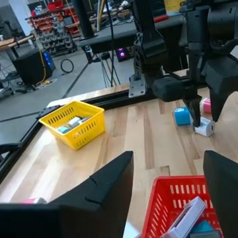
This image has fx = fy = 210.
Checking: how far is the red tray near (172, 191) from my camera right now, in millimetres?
274 millimetres
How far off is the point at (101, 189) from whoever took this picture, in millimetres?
67 millimetres
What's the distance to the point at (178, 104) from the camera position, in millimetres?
536 millimetres
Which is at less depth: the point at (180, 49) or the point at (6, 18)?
The point at (180, 49)
